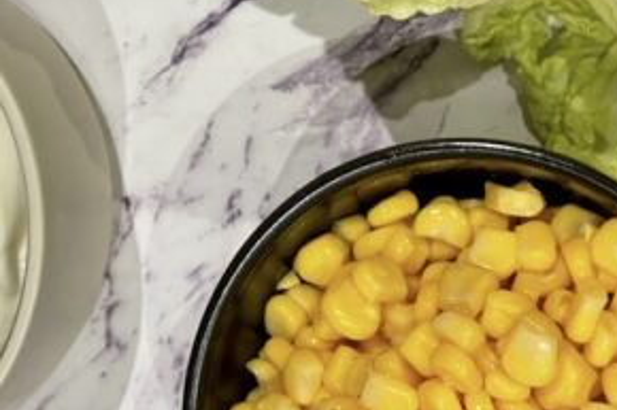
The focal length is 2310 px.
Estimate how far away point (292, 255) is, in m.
0.353
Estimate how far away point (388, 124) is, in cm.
37.5
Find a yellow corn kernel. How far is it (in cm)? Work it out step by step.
Position in the image: (530, 349)
Endpoints: (526, 383), (537, 311)
Size in the image = √((537 − 526)² + (383 − 311)²) = 73 px
Real size ≈ 1.0 cm
Distance = focal length × real size ÷ size in the image = 2310 × 1.0 ÷ 73 = 31.6 cm
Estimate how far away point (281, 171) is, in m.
0.372
